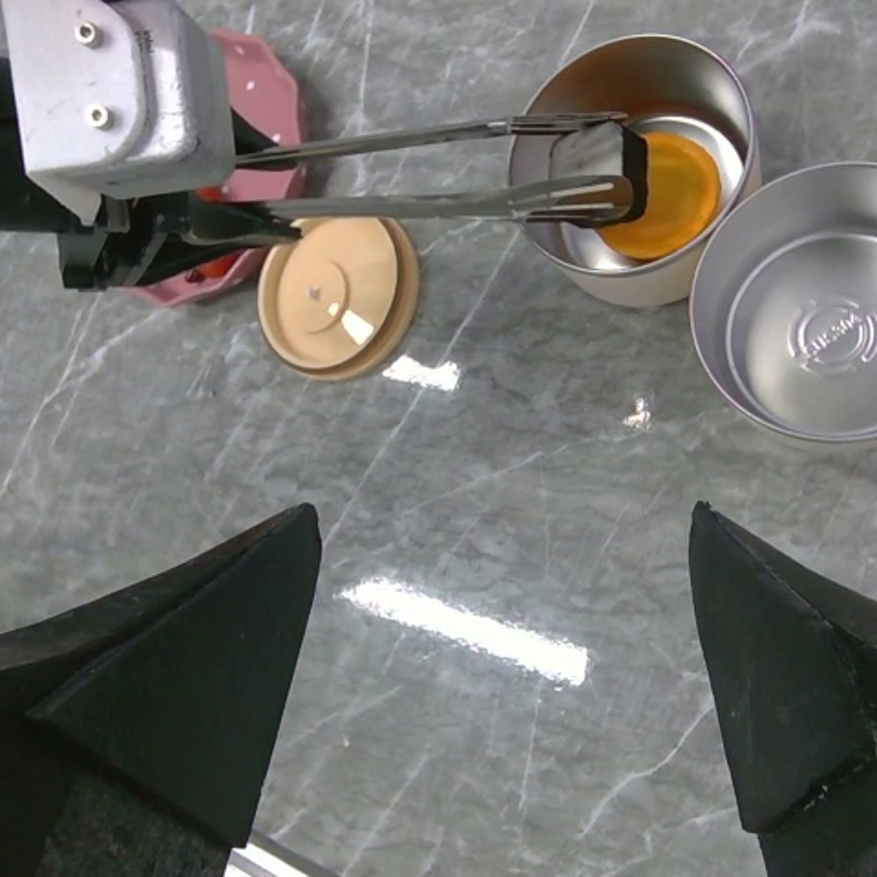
how far do I still have to push forward to be even with the tan lid at column 338, row 291 Answer: 0.271 meters
Left or right of the claw is the tan lid at column 338, row 291? Answer: left
Relative to my gripper, is the metal tin at column 671, row 83 on the left or the right? Answer: right
Along the gripper's forward direction, how far do the fingertips have left to the metal tin at column 671, row 83? Answer: 0.278 meters
